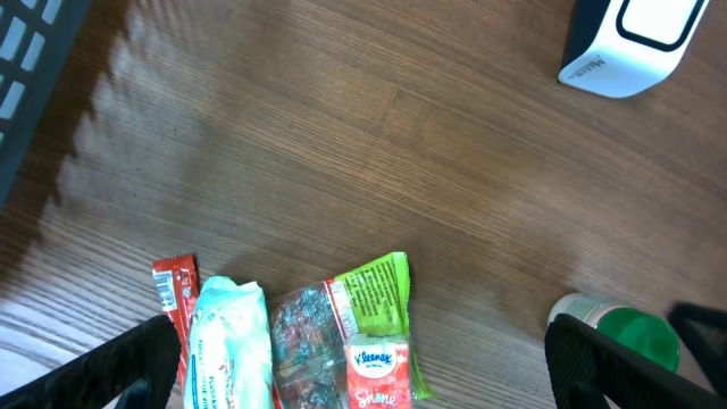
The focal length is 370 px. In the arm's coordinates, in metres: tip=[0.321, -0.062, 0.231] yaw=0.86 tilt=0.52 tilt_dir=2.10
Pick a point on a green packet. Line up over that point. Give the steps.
Green packet: at (369, 290)
Spot straight below the gripper: (315, 249)
Offset right in the image ≈ 0.045 m
Offset up in the image ≈ -0.032 m
Image right, in the arm's axes = (cos(yaw), sin(yaw)) = (cos(0.86), sin(0.86)) = (0.652, 0.758)
Image up, in the arm's axes = (-sin(yaw), cos(yaw)) = (-0.758, 0.652)
Move = offset right × image right + offset up × image up = 0.045 × (0.652, 0.758) + (-0.032) × (-0.758, 0.652) = (0.054, 0.013) m
New position = tip + move = (0.321, -0.062) + (0.054, 0.013) = (0.375, -0.049) m
Length of the move = √(0.054² + 0.013²) = 0.056 m
Lined up already (within 0.02 m)? 0.056 ≥ 0.02, so no
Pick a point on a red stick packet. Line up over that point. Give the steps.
Red stick packet: at (173, 270)
Spot straight below the gripper: (315, 249)
Offset right in the image ≈ -0.119 m
Offset up in the image ≈ -0.017 m
Image right, in the arm's axes = (cos(yaw), sin(yaw)) = (cos(0.86), sin(0.86)) = (0.652, 0.758)
Image up, in the arm's axes = (-sin(yaw), cos(yaw)) = (-0.758, 0.652)
Move = offset right × image right + offset up × image up = -0.119 × (0.652, 0.758) + (-0.017) × (-0.758, 0.652) = (-0.065, -0.101) m
New position = tip + move = (0.321, -0.062) + (-0.065, -0.101) = (0.256, -0.163) m
Length of the move = √((-0.065)² + (-0.101)²) = 0.120 m
Lined up already (within 0.02 m)? 0.120 ≥ 0.02, so no
